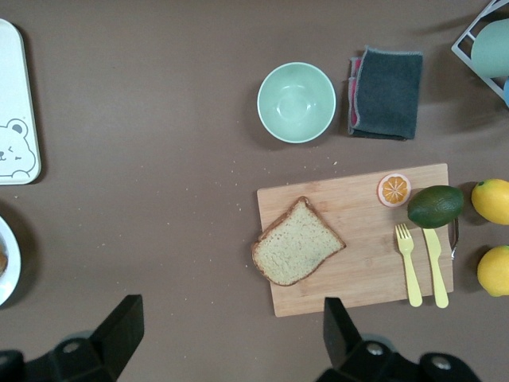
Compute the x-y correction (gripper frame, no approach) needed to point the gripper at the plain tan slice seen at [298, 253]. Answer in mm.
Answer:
Shift 86 mm right and 87 mm down.
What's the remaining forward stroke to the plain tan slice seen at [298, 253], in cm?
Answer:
It's 35.6 cm.
